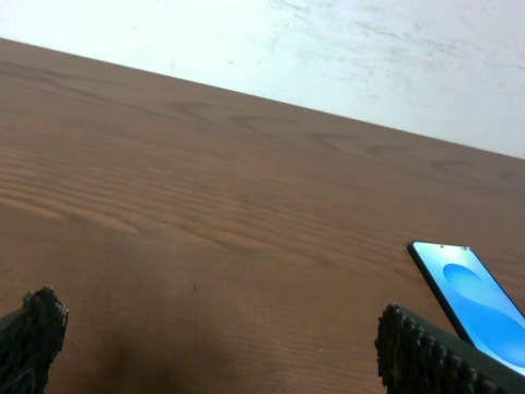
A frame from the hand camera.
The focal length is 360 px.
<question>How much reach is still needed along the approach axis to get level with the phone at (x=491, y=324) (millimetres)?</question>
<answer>151 mm.</answer>
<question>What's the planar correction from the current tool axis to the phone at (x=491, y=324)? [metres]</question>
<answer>0.231 m right, 0.157 m down.</answer>
